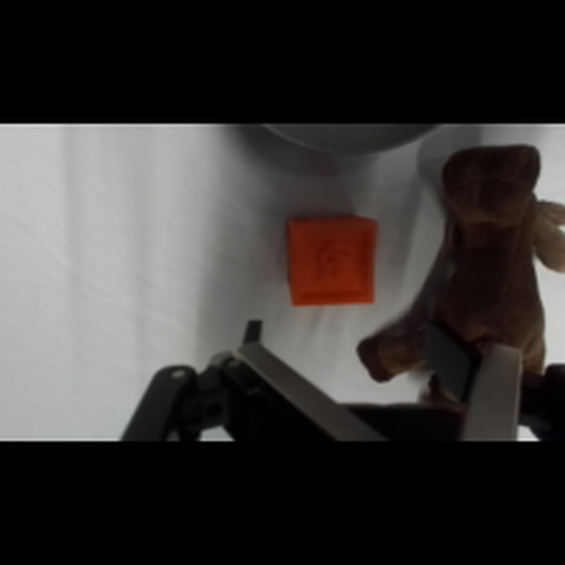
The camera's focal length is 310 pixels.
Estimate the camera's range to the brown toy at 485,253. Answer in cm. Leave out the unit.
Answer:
20.5
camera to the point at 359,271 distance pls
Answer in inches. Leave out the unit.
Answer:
7.8
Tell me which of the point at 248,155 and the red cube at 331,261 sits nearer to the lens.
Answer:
red cube at 331,261
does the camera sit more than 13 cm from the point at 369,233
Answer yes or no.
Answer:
Yes
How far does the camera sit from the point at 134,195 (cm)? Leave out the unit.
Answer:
23.0
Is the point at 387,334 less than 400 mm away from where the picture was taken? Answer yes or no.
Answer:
Yes
